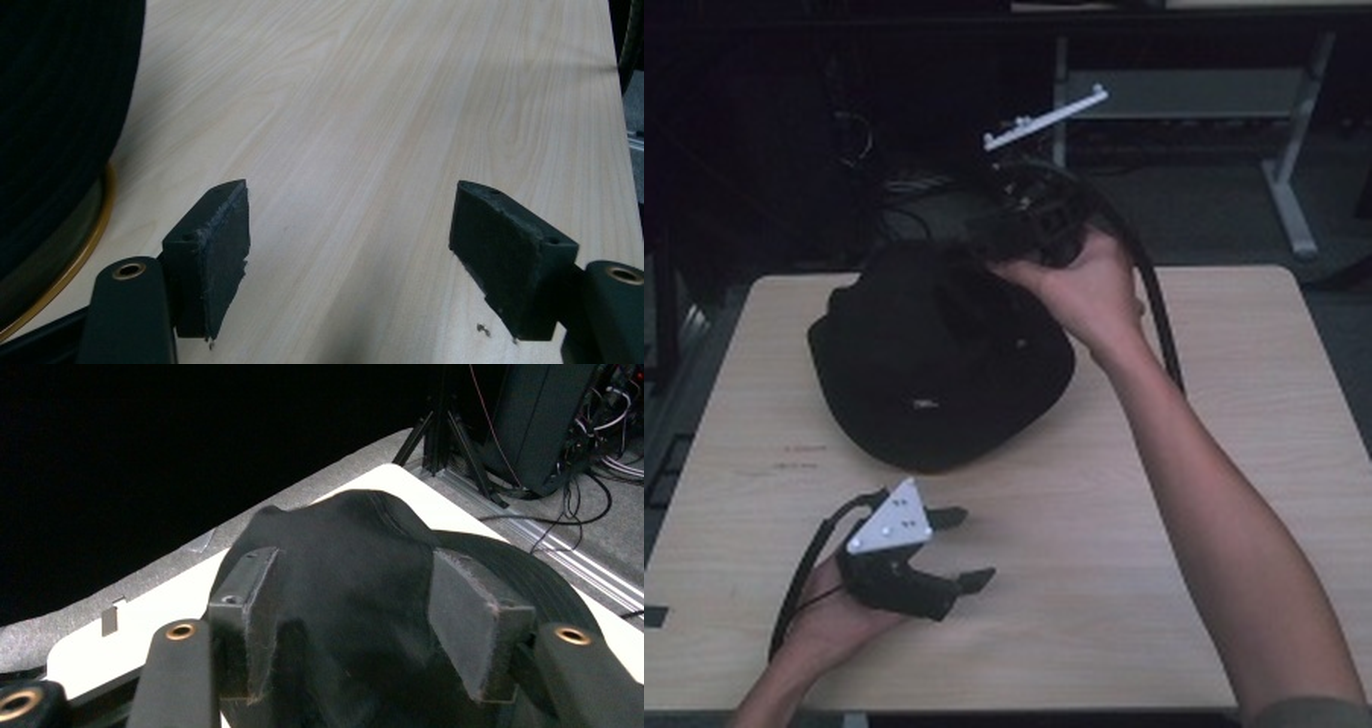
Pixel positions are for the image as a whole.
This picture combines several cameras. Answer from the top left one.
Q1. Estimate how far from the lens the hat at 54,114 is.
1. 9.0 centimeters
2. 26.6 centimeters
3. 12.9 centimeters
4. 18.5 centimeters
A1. 3

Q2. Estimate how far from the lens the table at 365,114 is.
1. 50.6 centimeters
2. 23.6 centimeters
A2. 2

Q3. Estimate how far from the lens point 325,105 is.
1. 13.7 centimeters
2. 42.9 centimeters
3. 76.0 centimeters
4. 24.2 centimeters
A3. 4

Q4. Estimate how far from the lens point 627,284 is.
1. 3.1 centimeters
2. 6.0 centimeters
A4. 2

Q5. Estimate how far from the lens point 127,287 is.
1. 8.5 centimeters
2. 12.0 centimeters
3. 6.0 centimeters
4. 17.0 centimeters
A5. 3

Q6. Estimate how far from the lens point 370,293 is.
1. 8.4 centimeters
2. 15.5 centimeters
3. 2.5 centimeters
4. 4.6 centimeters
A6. 2

